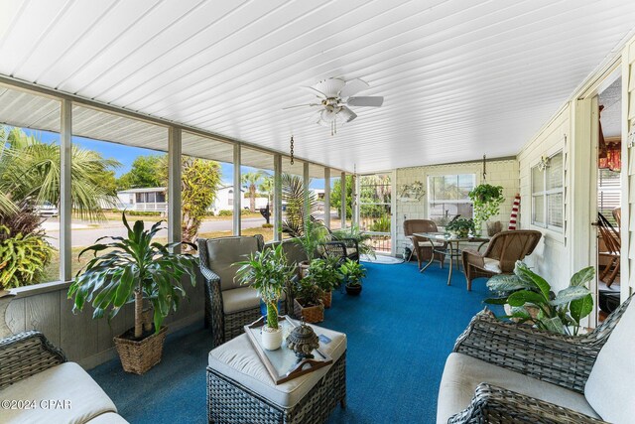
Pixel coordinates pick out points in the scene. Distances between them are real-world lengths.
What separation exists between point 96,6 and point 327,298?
3.22 metres

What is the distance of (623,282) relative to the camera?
1771mm

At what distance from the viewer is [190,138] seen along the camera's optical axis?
3.43 metres

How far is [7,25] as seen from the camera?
1.40 meters

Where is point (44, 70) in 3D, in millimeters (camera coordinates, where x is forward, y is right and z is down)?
(1859, -1932, -996)

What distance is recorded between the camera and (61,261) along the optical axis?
2.24 m

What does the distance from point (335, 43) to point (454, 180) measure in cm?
525

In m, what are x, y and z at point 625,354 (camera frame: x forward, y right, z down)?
(1.00, 1.17, 0.54)

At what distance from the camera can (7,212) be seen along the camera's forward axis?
80.1 inches

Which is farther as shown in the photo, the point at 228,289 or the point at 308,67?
the point at 228,289

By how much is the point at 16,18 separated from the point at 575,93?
4038mm

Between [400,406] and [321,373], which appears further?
[400,406]

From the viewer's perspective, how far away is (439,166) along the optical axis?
6008 millimetres

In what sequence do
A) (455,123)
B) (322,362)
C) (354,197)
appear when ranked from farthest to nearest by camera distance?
(354,197)
(455,123)
(322,362)

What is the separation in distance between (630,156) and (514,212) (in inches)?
152

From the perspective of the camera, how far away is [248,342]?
1.69 metres

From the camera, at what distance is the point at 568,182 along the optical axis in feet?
8.82

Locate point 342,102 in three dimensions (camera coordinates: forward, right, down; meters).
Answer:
(2.10, 0.20, -0.87)

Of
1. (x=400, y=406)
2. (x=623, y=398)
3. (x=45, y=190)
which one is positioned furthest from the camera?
(x=45, y=190)

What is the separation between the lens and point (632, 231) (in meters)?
1.66

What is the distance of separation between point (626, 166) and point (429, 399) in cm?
203

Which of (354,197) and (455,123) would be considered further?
(354,197)

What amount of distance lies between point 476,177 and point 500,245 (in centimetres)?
254
